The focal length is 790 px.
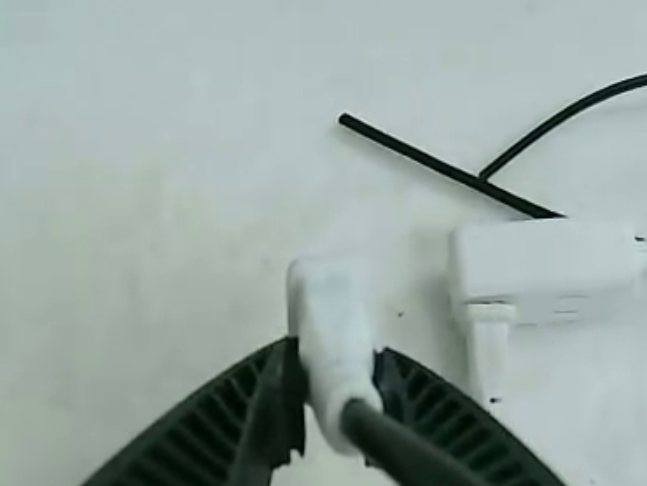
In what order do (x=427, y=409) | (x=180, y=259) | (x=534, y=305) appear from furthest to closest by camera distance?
(x=180, y=259) > (x=534, y=305) > (x=427, y=409)

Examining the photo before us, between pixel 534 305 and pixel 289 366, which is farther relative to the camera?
pixel 534 305

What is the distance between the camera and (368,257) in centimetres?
24.7

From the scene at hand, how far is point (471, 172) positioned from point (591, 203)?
0.130 ft

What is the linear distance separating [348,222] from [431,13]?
0.332ft

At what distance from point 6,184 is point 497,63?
7.03 inches

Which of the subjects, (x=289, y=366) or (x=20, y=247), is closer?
(x=289, y=366)

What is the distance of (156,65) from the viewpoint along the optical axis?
11.87 inches

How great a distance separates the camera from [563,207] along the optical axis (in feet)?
0.826

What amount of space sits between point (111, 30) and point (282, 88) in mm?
77

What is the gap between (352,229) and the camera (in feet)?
0.831

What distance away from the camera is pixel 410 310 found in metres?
0.235

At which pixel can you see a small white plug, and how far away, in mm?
(324,310), 137 mm

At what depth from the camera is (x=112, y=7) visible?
1.056 ft

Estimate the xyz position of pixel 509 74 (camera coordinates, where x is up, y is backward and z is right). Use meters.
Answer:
(0.061, -0.285, 0.067)

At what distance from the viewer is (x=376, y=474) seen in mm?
212

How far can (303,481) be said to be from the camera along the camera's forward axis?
0.213 meters

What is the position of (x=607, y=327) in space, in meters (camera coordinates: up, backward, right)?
(-0.025, -0.228, 0.082)
